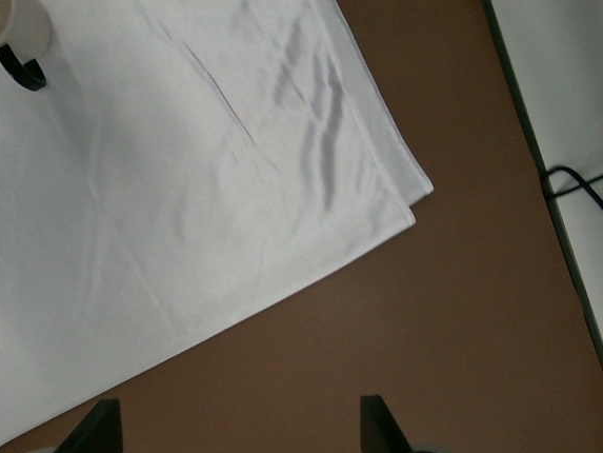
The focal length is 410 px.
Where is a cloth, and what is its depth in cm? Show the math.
Position in the image: (208, 155)
Endpoints: (48, 51), (200, 340)
Apparent span = √((200 - 48)² + (340 - 51)²) = 327 px
True span ≈ 39.0 cm
Distance from the camera = focal length × true span / apparent span = 410 × 39.0 / 327 = 48.9 cm
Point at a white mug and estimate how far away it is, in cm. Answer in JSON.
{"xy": [7, 32], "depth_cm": 38.2}
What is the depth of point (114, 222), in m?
0.503
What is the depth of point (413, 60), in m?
0.494
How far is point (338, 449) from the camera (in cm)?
58.2
